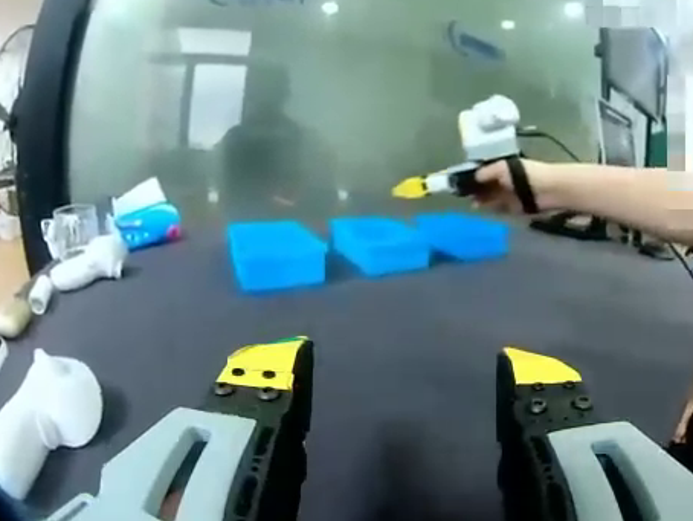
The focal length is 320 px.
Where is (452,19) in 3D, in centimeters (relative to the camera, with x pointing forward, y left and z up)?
(67.1, -26.5, 65.5)

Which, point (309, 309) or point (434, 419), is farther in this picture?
point (309, 309)

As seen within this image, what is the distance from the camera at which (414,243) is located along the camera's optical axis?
475 mm

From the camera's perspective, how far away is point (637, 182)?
0.787ft

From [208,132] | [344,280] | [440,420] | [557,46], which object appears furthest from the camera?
[557,46]

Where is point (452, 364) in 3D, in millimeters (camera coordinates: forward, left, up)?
(267, -90, -94)

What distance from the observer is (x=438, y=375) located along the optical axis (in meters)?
0.26

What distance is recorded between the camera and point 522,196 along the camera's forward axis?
1.110 ft

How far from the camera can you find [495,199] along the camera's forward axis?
37.6cm

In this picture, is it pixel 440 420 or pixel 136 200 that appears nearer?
pixel 440 420

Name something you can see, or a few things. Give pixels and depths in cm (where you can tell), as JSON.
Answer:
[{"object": "frosted glass wall", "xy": [338, 69]}, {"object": "dark table", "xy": [414, 313], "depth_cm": 36.3}, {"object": "tissue pack", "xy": [147, 222], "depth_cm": 50.7}, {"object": "glass cup", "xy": [63, 232]}]

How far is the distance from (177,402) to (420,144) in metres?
0.76

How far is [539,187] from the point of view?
0.32 m

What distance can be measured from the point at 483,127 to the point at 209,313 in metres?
0.39

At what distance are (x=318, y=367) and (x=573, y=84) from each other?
134.8cm

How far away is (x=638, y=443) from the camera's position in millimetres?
41

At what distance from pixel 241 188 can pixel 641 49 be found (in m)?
1.25

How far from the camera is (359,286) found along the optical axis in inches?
17.34
